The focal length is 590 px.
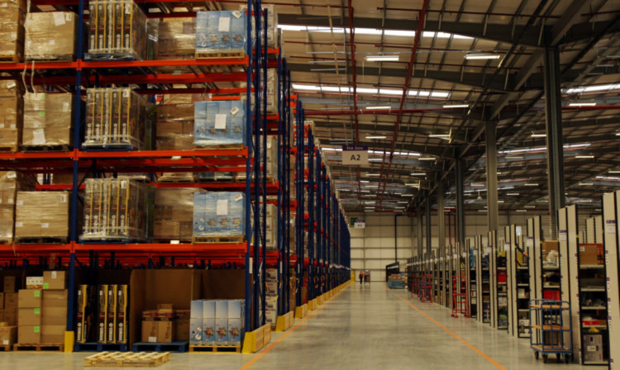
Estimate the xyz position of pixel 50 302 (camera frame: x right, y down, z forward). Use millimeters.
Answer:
(-4482, 2031, 10188)

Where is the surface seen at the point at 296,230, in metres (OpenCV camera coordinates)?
(-0.39, 1.32, 17.00)

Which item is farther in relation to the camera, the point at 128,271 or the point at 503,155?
the point at 503,155

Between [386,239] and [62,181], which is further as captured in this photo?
[386,239]

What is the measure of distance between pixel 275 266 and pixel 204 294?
3991mm

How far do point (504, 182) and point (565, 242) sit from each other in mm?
38793

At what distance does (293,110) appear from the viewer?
673 inches

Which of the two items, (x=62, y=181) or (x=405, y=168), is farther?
(x=405, y=168)

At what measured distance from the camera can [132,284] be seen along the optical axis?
10.3 m

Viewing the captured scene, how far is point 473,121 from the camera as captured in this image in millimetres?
30359

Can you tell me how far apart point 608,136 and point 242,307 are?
27440mm

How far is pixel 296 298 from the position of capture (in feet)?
57.3

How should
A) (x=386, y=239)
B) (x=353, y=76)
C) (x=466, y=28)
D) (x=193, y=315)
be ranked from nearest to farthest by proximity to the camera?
(x=193, y=315)
(x=466, y=28)
(x=353, y=76)
(x=386, y=239)

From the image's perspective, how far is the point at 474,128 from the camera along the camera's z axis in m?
31.5

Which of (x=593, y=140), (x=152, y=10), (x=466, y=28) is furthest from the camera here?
(x=593, y=140)

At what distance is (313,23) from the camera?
19.4 metres

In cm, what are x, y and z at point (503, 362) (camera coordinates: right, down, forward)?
(312, 286, 950)

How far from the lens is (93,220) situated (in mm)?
9984

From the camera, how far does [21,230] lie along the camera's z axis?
1002 cm

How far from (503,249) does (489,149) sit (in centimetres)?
1354

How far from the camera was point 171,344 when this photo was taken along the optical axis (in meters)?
10.1

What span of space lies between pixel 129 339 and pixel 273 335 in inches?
146

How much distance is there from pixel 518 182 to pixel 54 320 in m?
41.8
